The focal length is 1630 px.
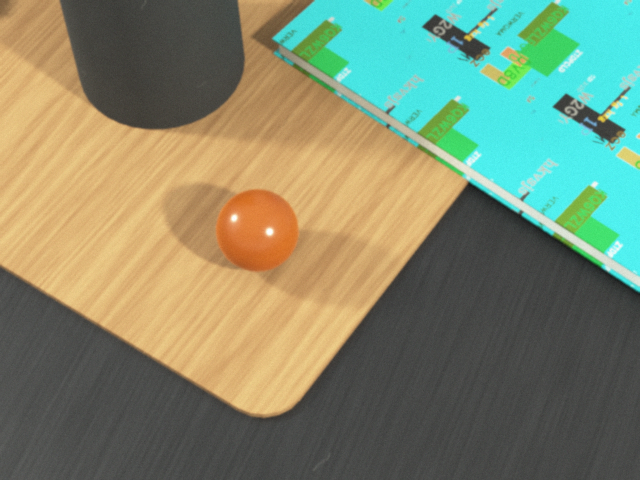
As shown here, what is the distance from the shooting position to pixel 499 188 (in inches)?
24.53

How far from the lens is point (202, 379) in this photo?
0.588m

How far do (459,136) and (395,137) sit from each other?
0.028 metres

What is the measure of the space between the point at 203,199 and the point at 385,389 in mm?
109

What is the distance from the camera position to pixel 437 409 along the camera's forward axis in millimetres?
580

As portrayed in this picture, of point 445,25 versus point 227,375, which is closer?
point 227,375

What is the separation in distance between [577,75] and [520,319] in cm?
10.9

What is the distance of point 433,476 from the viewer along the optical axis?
1.856 feet

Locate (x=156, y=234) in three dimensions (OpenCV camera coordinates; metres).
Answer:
(-0.063, -0.002, 0.624)

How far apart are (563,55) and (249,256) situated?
6.24 inches

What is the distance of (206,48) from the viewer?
0.625 meters

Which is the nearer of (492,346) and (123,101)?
(492,346)

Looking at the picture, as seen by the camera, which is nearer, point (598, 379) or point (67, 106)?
point (598, 379)

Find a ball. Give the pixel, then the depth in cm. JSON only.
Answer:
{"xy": [257, 230], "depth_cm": 58.9}

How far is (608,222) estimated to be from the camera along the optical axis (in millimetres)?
607

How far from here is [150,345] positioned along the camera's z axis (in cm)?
59.7

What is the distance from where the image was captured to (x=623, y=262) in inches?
23.49

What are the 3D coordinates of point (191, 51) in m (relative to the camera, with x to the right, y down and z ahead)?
(-0.049, -0.072, 0.621)
